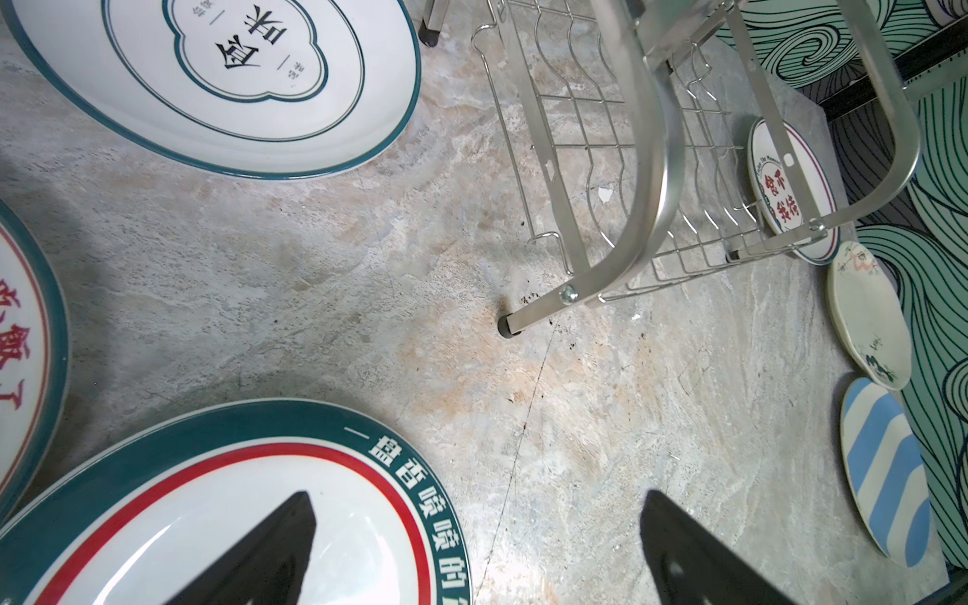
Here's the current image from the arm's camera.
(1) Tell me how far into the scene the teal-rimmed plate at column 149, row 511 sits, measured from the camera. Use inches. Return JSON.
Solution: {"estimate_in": 5.8}
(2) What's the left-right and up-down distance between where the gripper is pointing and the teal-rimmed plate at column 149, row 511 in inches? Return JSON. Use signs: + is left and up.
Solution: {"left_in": 5.6, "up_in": -2.1}
